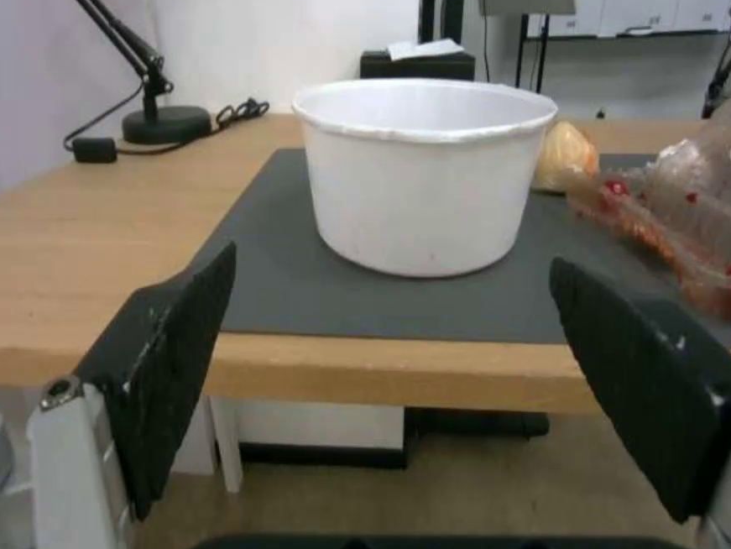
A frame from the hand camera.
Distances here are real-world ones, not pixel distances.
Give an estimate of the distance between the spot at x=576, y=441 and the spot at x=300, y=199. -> 116.9cm
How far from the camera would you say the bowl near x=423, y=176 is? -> 27.9cm
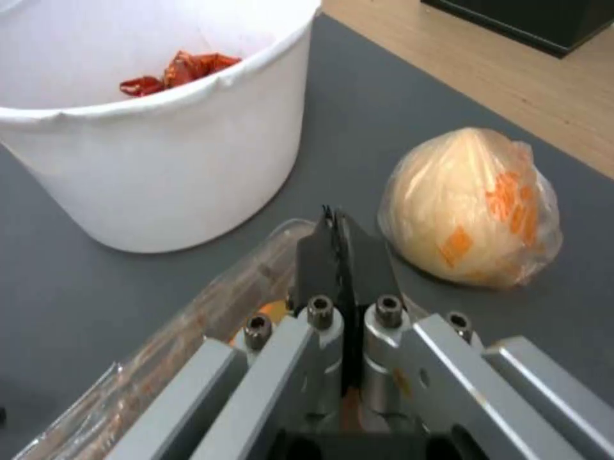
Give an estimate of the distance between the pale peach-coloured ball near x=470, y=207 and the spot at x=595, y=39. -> 35.6cm
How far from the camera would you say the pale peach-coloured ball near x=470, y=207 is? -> 16.0cm
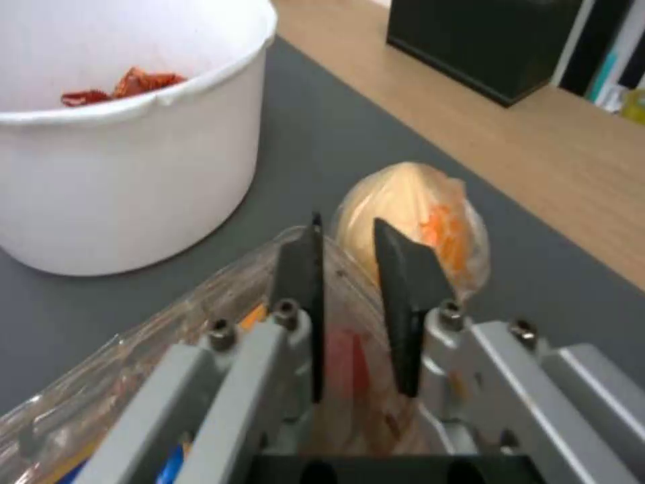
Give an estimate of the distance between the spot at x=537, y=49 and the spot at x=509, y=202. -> 21.2cm
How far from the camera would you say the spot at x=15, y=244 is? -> 18.8cm
